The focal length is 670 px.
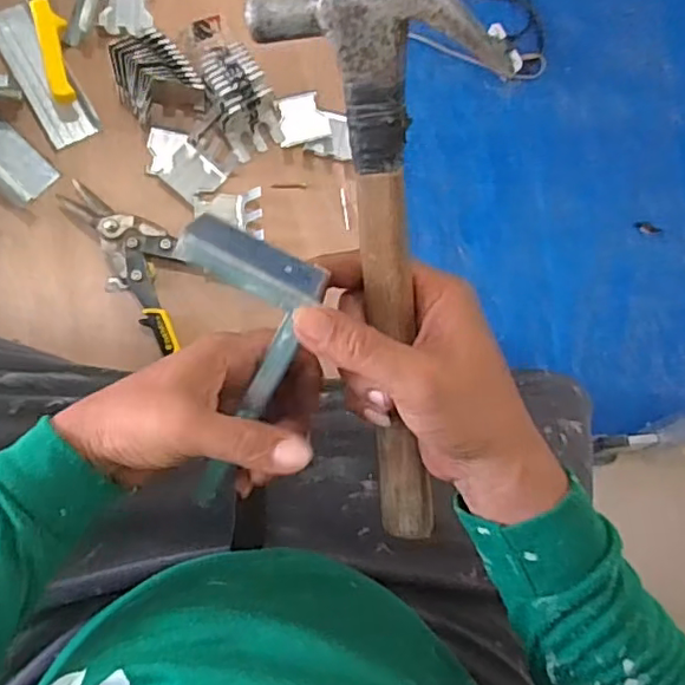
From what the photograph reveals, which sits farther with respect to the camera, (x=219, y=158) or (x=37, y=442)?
(x=219, y=158)

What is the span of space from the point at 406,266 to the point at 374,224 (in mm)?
28

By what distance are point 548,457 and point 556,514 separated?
27mm

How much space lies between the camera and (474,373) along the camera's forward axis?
31.6 centimetres

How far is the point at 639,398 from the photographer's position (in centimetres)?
153.4

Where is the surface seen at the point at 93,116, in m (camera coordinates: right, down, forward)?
(-0.243, -0.221, 0.628)

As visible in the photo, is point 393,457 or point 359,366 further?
point 393,457

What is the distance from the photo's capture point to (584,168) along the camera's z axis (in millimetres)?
1578

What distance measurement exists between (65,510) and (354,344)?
0.593 ft

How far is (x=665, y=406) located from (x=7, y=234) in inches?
55.64

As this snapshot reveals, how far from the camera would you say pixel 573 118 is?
5.192 feet

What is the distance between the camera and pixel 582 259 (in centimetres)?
152.2

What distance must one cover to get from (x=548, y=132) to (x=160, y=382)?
1448 mm

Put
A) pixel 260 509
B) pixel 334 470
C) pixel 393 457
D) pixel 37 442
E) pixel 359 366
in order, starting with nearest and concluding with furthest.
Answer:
1. pixel 359 366
2. pixel 37 442
3. pixel 393 457
4. pixel 260 509
5. pixel 334 470

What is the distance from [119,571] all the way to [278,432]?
0.20m

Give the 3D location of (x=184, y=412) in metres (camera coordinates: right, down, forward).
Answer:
(-0.079, 0.035, 0.329)

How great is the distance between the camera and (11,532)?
32.8 cm

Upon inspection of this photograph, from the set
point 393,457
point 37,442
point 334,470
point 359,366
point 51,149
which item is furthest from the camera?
point 51,149

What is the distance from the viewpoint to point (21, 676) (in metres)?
0.43

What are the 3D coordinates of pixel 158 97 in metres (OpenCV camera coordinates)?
(-0.183, -0.244, 0.645)

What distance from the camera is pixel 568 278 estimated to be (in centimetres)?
149.9

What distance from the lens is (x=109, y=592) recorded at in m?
0.44

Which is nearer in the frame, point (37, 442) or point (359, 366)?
point (359, 366)
